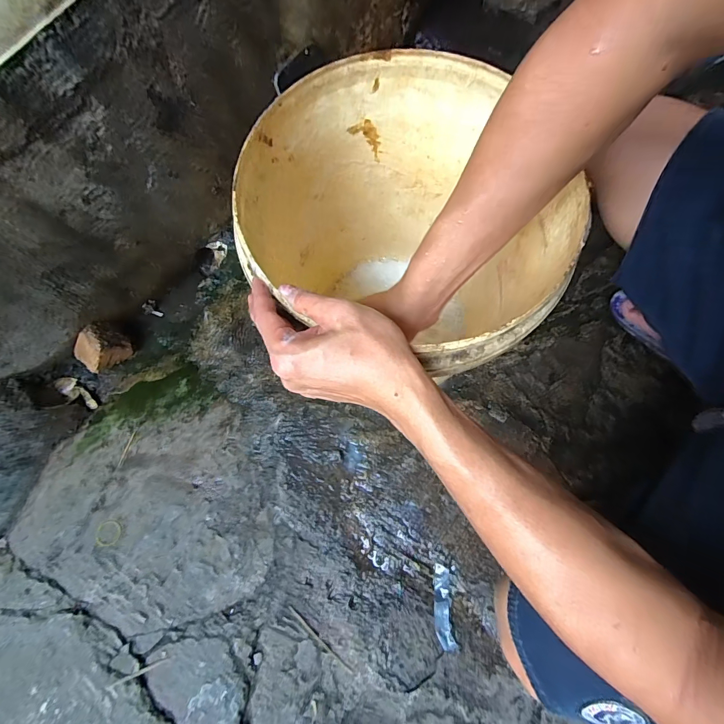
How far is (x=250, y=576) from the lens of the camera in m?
0.564

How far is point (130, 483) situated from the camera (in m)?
0.602

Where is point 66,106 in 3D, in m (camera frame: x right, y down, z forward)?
(-0.362, -0.314, 0.456)

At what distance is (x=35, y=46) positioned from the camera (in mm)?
402

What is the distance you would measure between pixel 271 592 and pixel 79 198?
642mm

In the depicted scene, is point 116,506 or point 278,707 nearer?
point 278,707

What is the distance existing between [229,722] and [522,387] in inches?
25.86

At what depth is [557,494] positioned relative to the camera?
0.244 metres

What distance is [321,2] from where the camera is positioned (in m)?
0.607

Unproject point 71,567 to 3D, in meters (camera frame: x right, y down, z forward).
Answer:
(-0.438, 0.310, 0.561)

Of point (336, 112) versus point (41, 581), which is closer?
point (336, 112)

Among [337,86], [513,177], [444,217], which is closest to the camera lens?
[513,177]

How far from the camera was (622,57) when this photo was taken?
0.681ft

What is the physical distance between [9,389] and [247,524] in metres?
0.488

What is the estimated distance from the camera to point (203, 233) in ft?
2.494

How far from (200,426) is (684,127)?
75.9 cm

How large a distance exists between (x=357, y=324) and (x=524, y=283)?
10.05 inches

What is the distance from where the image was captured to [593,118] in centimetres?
23.3

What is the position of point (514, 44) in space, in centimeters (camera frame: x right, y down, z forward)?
(36.1, -75.2, 87.9)

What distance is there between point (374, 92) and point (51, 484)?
2.452 feet

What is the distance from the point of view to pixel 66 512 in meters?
0.589

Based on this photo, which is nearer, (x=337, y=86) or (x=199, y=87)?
(x=337, y=86)

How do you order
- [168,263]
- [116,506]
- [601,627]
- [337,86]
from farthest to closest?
[168,263]
[116,506]
[337,86]
[601,627]
